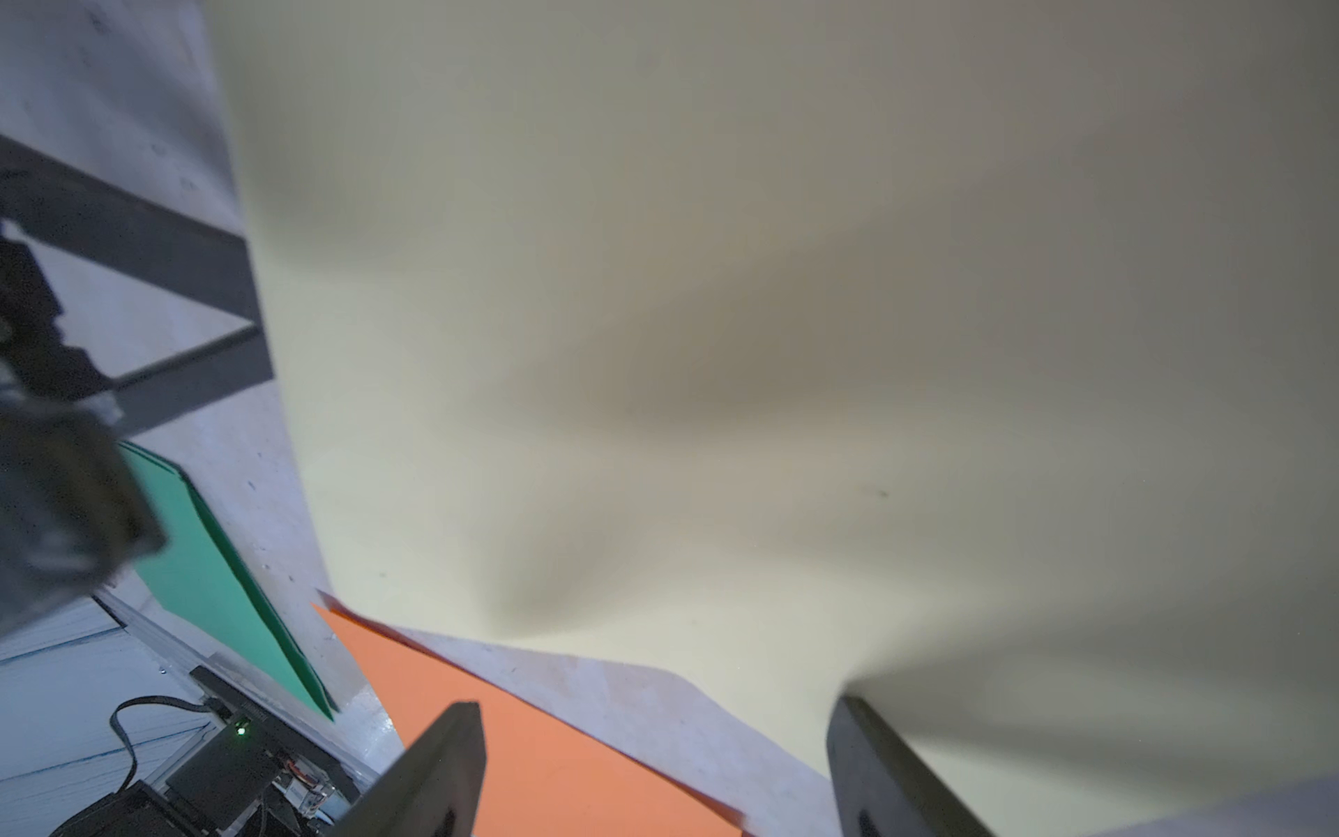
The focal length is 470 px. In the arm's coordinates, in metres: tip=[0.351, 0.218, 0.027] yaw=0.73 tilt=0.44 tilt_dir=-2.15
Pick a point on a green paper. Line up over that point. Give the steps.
Green paper: pixel (210, 572)
Where the gripper would land: (693, 642)
Error right in the image ≈ -0.269 m
Error up in the image ≈ -0.096 m, ignoring height (the point only appears above the landing spot because of the viewpoint)
Image right, in the arm's axes = (cos(yaw), sin(yaw)) = (cos(0.73), sin(0.73)) = (0.745, 0.667)
Image up, in the arm's axes = (-sin(yaw), cos(yaw)) = (-0.667, 0.745)
Move = error right × image right + error up × image up = -0.269 × (0.745, 0.667) + (-0.096) × (-0.667, 0.745) = (-0.136, -0.251) m
New position = tip + move = (0.351, 0.218) + (-0.136, -0.251) = (0.215, -0.033) m
Distance to move = √((-0.136)² + (-0.251)²) = 0.285 m
Lined up already (within 0.02 m)? 0.285 ≥ 0.02, so no
